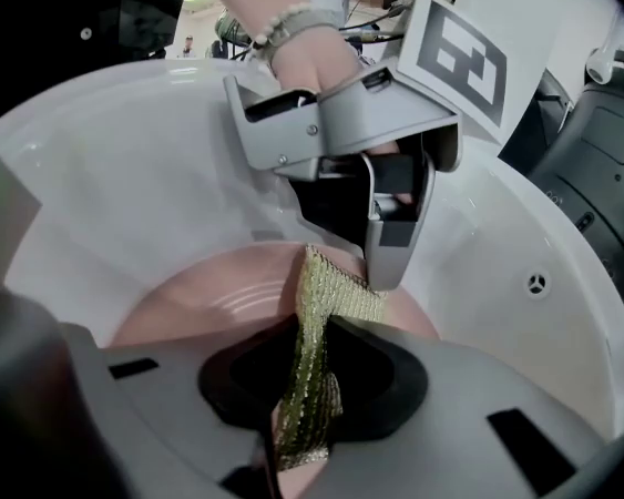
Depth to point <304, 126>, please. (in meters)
0.080 meters
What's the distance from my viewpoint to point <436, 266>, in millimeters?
191 millimeters
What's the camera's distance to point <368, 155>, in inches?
3.6 inches
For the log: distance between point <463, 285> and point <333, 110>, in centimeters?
21.5 centimeters
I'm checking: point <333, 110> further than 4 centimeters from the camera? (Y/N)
Y
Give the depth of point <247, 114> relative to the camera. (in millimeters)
85 millimeters
